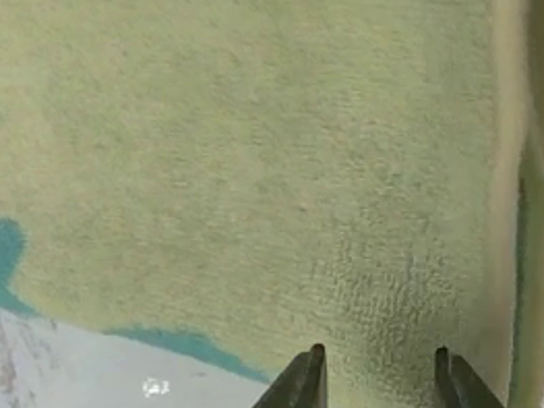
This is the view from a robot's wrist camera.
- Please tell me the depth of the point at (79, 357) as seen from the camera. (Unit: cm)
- The camera is 29.3 centimeters from the point at (79, 357).
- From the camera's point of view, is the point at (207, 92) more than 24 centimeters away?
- No
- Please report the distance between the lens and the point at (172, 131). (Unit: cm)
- The camera is 19.8 centimeters from the point at (172, 131).
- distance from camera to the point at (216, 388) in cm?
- Its depth is about 24.9 centimeters.
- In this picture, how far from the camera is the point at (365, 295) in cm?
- The camera is 16.3 centimeters from the point at (365, 295).
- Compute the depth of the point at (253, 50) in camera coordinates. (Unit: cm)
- Approximately 17.5 centimeters.
